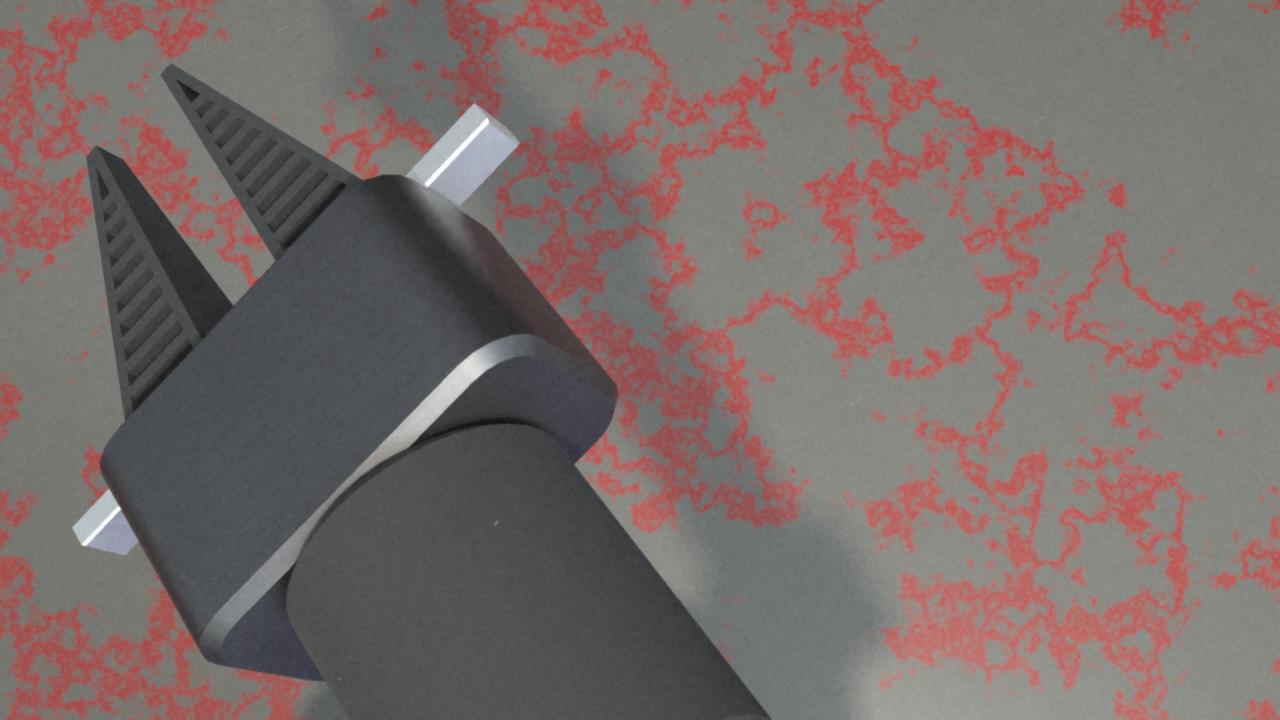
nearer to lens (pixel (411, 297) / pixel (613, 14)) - Pixel (411, 297).
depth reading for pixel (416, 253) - 29.0 centimeters.
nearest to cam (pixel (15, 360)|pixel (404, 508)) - Pixel (404, 508).
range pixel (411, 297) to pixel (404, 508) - 3.9 centimeters.
